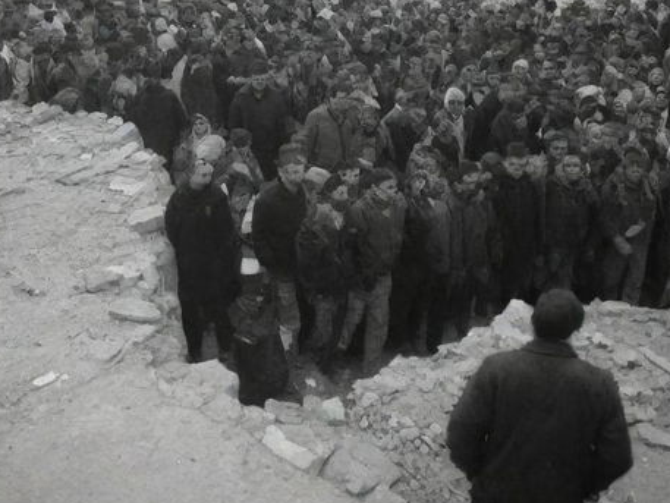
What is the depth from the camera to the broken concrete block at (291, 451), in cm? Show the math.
Edges: (263, 431), (317, 468)
True span parallel to the image plane ≈ 34.3 cm
Span in the image = √((317 - 263)² + (468 - 431)²) = 65 px
Focal length ≈ 770 px
Distance = focal length × true span / span in the image = 770 × 34.3 / 65 = 406.3 cm
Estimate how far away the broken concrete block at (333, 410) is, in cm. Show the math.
Edges: (333, 396), (333, 425)
True span parallel to the image plane ≈ 18.1 cm
Span in the image = 425 - 396 = 29 px
Distance = focal length × true span / span in the image = 770 × 18.1 / 29 = 480.6 cm
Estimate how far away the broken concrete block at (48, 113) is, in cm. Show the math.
Edges: (32, 113), (64, 113)
True span parallel to the image plane ≈ 37.7 cm
Span in the image = 64 - 32 = 32 px
Distance = focal length × true span / span in the image = 770 × 37.7 / 32 = 907.2 cm
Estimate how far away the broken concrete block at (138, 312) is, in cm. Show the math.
Edges: (110, 306), (162, 314)
True span parallel to the image plane ≈ 35.4 cm
Span in the image = √((162 - 110)² + (314 - 306)²) = 53 px
Distance = focal length × true span / span in the image = 770 × 35.4 / 53 = 514.3 cm
